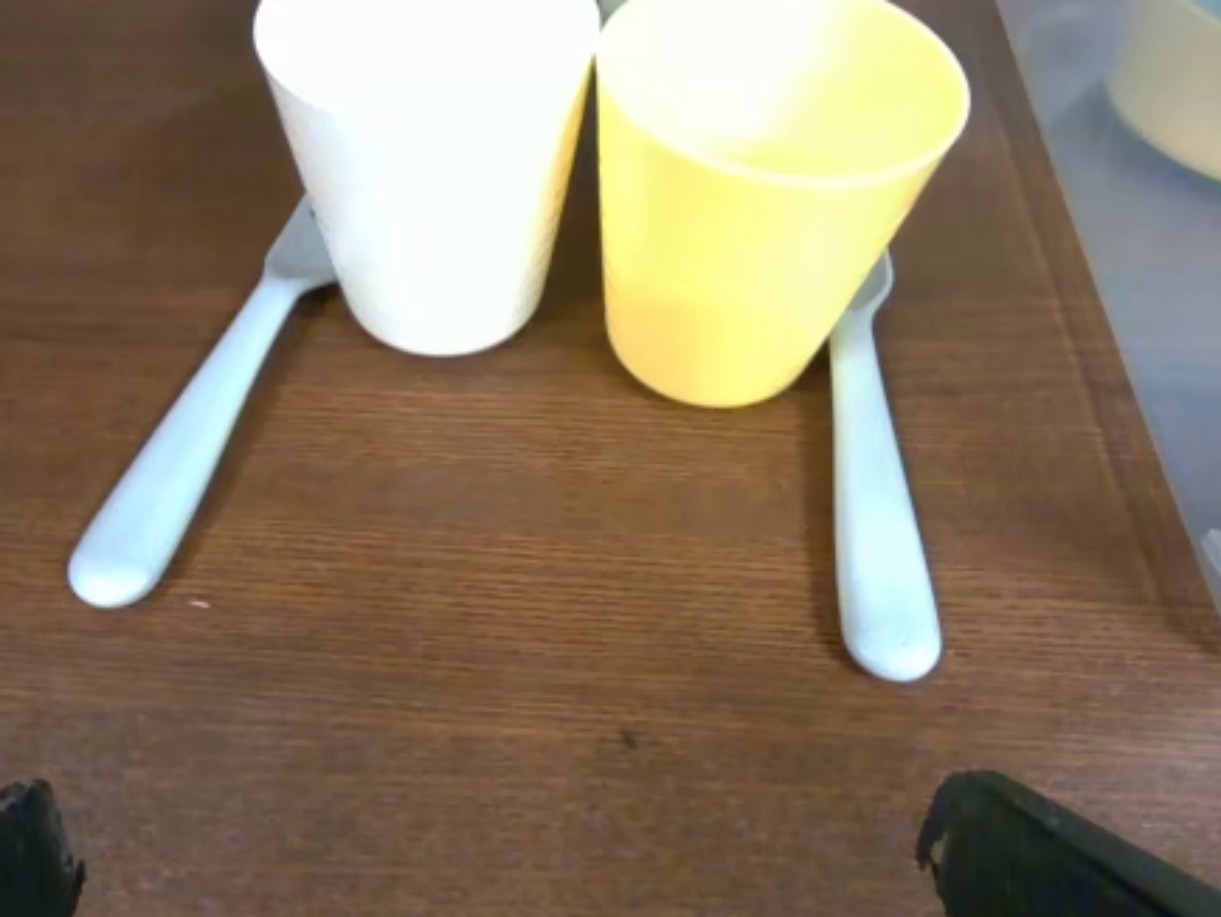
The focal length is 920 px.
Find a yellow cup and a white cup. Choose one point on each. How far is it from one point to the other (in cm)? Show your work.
Yellow cup: pixel (783, 97), depth ≈ 22.3 cm
White cup: pixel (414, 77), depth ≈ 21.9 cm
Gap in the image plane ≈ 9.0 cm
Depth gap = 22.3 - 21.9 = 0.4 cm
Distance = sqrt(gap in the image plane^2 + depth gap^2) = sqrt(9.0^2 + 0.4^2) = 9.0 cm
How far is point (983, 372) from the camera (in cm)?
25.5
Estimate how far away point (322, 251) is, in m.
0.266
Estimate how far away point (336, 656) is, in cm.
20.8
